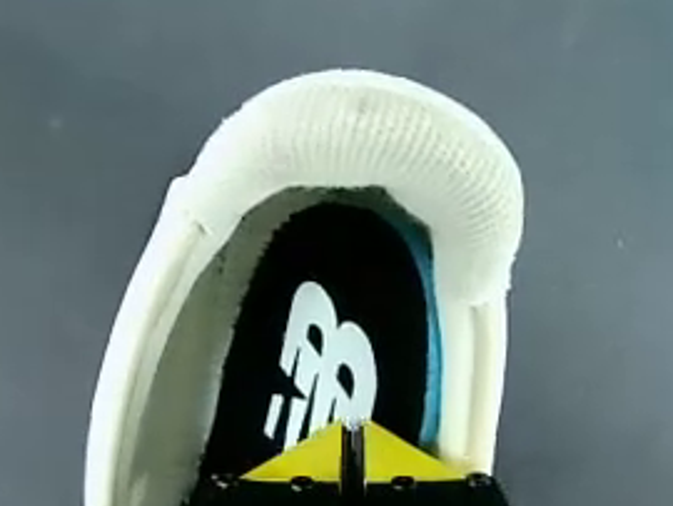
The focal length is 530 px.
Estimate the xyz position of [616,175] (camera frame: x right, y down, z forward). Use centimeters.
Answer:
(12.3, -3.3, 20.6)

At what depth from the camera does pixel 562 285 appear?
194mm

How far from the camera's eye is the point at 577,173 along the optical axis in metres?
0.200

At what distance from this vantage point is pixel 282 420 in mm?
114

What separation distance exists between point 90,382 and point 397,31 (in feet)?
0.554

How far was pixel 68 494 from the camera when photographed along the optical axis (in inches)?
5.89

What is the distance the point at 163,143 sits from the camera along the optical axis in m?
0.167

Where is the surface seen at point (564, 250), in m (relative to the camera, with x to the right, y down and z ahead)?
(0.091, 0.000, 0.196)

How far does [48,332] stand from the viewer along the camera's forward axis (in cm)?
15.4

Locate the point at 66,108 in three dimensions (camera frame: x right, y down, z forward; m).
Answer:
(-0.095, -0.050, 0.161)

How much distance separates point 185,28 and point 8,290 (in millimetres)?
111

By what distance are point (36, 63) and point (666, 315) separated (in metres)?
0.283

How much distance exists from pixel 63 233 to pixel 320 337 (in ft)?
0.330

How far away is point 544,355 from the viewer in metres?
0.190

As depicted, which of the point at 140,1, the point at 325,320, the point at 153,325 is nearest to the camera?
the point at 153,325

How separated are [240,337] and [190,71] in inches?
4.08

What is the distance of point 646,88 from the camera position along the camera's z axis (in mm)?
216

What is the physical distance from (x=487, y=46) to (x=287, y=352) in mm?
153

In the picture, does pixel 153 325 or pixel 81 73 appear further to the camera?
pixel 81 73

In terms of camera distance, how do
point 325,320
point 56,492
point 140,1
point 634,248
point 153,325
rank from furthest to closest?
point 634,248, point 140,1, point 56,492, point 325,320, point 153,325

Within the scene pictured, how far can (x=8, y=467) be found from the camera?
14.6 centimetres

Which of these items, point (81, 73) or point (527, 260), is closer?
point (81, 73)

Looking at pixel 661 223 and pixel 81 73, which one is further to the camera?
pixel 661 223
